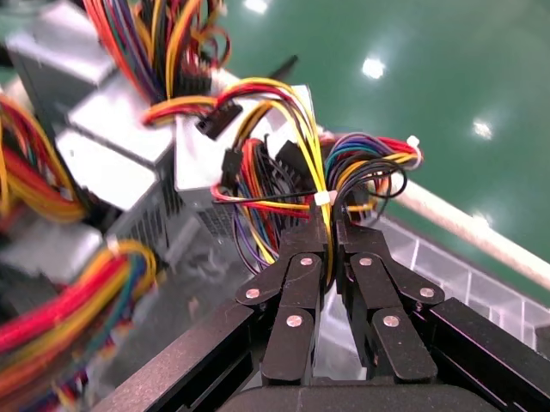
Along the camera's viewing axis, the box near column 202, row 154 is 23.5 centimeters out.
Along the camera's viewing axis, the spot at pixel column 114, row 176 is 23.4 centimeters out.
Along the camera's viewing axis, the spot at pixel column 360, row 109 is 192.9 centimeters out.
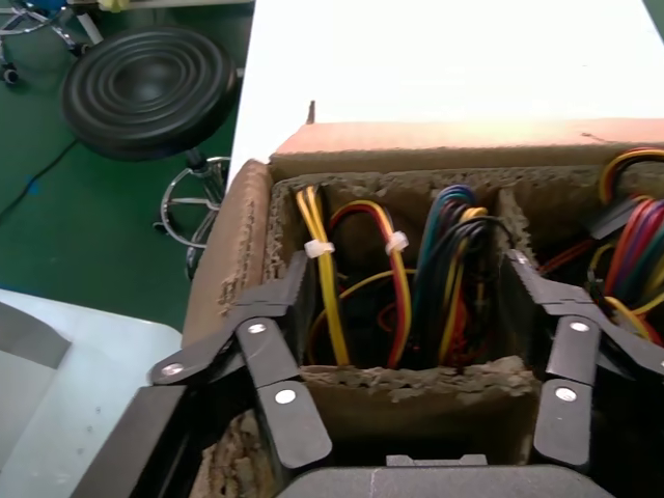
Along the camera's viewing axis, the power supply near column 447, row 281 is 16.0 centimeters out.
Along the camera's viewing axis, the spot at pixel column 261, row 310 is 12.0 centimeters out.
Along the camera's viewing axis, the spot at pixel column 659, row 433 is 8.2 centimeters out.
